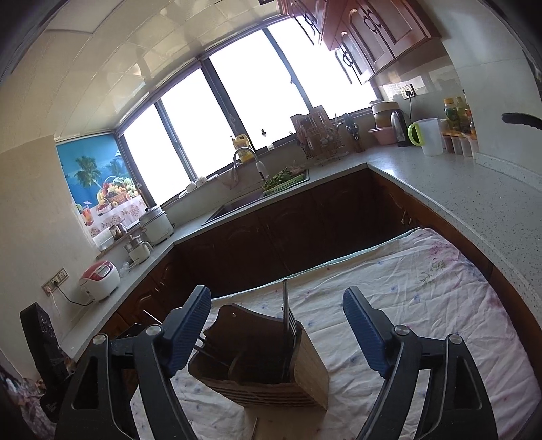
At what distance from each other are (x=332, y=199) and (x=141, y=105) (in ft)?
7.283

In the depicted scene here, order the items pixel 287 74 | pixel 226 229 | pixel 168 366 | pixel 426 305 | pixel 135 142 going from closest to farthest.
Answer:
pixel 168 366, pixel 426 305, pixel 226 229, pixel 287 74, pixel 135 142

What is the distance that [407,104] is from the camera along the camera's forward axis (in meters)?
1.045

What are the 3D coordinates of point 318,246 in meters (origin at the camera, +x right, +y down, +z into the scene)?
(0.274, 0.089, 1.302)

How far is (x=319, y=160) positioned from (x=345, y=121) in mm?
353

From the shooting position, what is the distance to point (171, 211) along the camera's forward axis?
6.536 ft

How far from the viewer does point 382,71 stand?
0.757 meters

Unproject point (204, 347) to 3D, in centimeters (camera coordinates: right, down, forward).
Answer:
(-9.5, 15.5, 24.0)

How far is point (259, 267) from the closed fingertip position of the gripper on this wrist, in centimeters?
132.8

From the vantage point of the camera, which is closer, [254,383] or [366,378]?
[254,383]

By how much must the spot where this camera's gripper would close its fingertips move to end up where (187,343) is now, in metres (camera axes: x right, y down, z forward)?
(-0.044, 0.017, -0.045)

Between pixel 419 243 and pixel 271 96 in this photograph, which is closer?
pixel 419 243

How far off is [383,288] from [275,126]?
1689 millimetres

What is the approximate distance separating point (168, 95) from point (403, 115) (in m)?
2.145

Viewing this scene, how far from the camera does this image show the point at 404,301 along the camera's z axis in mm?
303

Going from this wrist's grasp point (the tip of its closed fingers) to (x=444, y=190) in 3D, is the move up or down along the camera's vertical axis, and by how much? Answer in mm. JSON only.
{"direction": "up", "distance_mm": 155}

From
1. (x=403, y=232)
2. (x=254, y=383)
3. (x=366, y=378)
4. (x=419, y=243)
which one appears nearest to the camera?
(x=254, y=383)

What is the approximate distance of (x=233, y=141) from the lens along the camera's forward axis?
1.629 metres

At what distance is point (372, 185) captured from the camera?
1072 mm

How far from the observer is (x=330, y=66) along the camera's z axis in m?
1.353

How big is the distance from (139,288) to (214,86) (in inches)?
71.24

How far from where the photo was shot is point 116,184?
170.8cm

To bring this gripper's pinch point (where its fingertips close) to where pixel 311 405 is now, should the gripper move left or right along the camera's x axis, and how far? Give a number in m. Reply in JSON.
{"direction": "right", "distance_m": 0.046}

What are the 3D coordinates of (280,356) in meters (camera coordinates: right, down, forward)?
(0.006, 0.143, 0.210)

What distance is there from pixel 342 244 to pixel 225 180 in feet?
3.656

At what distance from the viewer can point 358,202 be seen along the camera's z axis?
113.4cm

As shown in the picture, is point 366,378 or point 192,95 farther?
point 192,95
